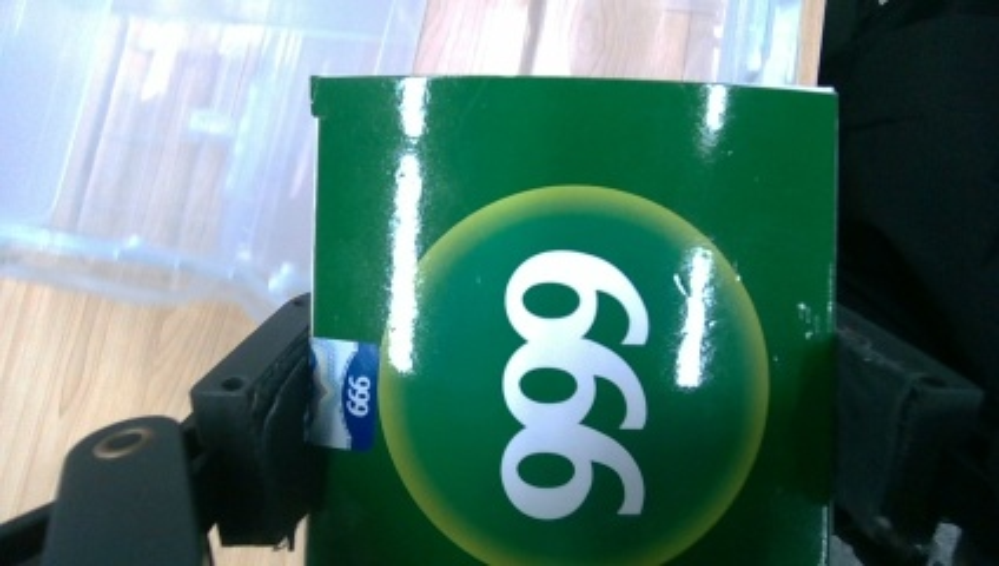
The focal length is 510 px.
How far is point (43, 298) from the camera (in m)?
0.33
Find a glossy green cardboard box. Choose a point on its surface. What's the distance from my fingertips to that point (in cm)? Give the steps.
Where the fingertips would meet: pixel (543, 317), depth ~ 11.4 cm
Glossy green cardboard box: pixel (573, 291), depth ~ 7.1 cm
Ahead = object depth - fingertip depth = 7.1 - 11.4 = -4.3 cm
Right of the fingertips ~ 0.1 cm
Down from the fingertips ~ -0.6 cm
Straight-line distance = sqrt(ahead**2 + right**2 + down**2) = sqrt((-4.3)**2 + 0.1**2 + (-0.6)**2) = 4.3 cm
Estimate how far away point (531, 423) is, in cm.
7.2
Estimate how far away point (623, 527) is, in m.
0.07
